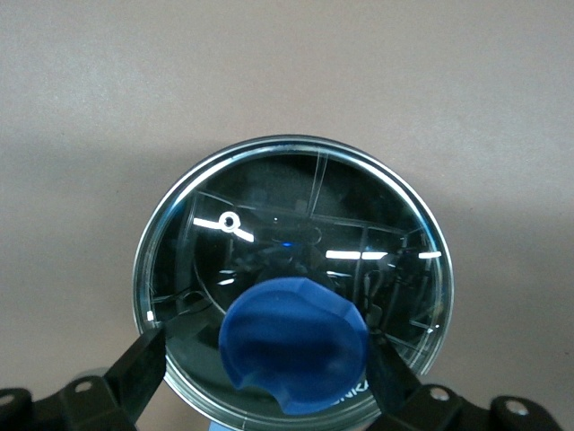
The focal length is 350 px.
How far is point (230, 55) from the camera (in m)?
0.245
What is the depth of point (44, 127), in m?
0.255
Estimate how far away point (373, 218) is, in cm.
19.4
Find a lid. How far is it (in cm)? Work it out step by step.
Location: (275, 206)
Edge pixels: (134, 283), (452, 283)
Size in the image = 452 − 134 = 318 px
Actual size ≈ 17.1 cm
Distance = focal length × actual size / size in the image = 350 × 17.1 / 318 = 18.8 cm
